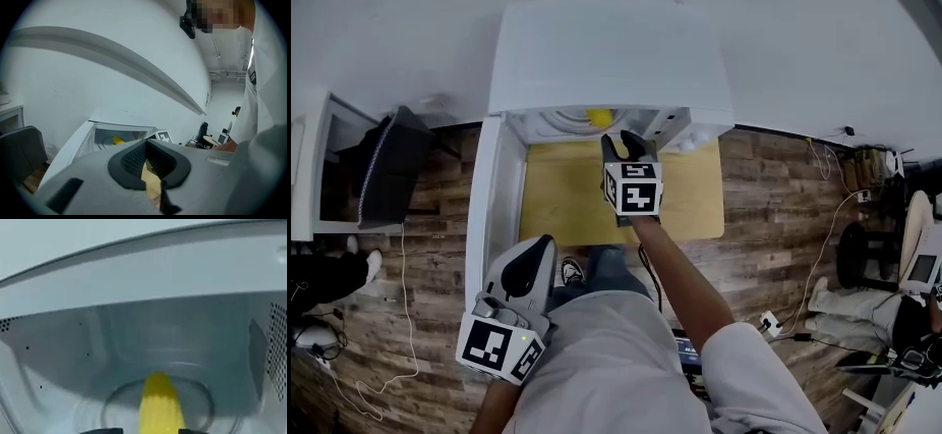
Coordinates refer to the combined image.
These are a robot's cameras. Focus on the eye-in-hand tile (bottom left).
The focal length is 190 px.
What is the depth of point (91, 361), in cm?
39.5
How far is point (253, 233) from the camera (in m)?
0.073
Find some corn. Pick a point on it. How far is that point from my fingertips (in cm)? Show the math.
Where the fingertips would meet: pixel (139, 431), depth ≈ 10.7 cm
Corn: pixel (161, 418), depth ≈ 20.0 cm
Forward = object depth - fingertip depth = 20.0 - 10.7 = 9.3 cm
Right of the fingertips ≈ 1.7 cm
Down from the fingertips ≈ 3.1 cm
Distance = sqrt(forward^2 + right^2 + down^2) = sqrt(9.3^2 + 1.7^2 + 3.1^2) = 9.9 cm
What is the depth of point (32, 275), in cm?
12.1
